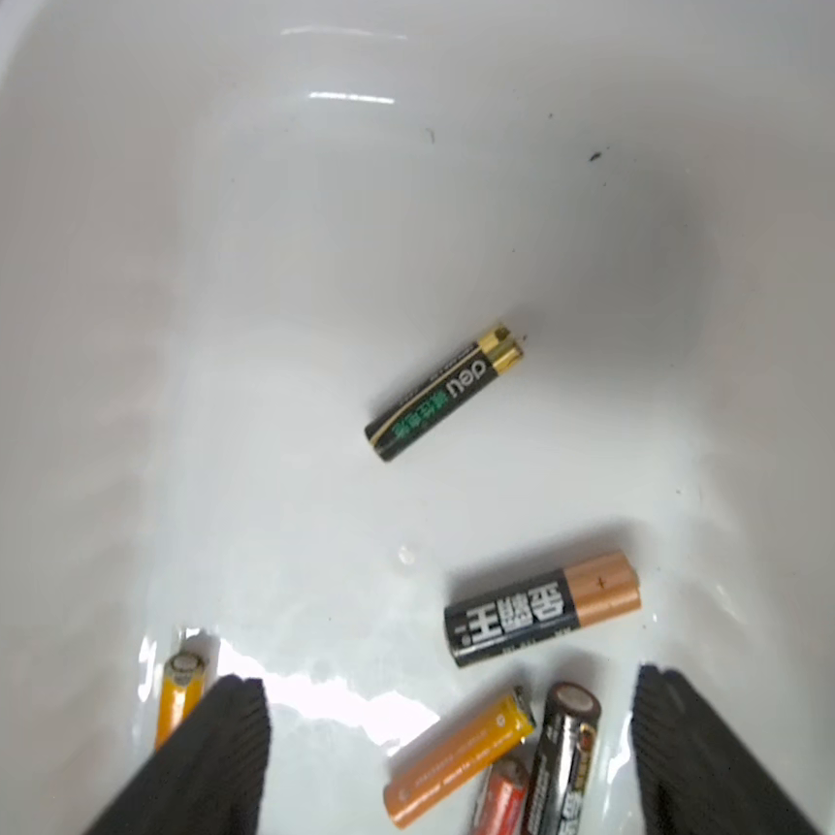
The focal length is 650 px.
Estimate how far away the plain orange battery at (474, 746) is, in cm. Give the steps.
True size: about 4.5 cm
Opposite edges: (386, 809), (528, 708)
Size in the image = sqrt((528 - 386)^2 + (809 - 708)^2) = 174 px
Depth = focal length * true size / size in the image = 650 * 4.5 / 174 = 16.8 cm
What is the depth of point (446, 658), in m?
0.17
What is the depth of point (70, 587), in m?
0.15
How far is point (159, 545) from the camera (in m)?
0.17
